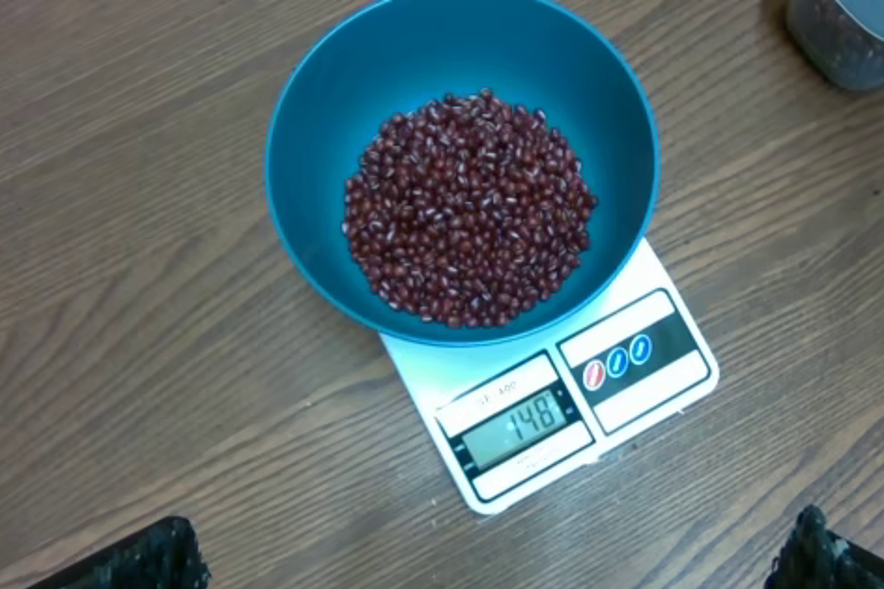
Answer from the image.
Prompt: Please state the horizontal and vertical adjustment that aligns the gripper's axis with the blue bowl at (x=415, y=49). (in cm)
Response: left: 4.1, up: 6.9

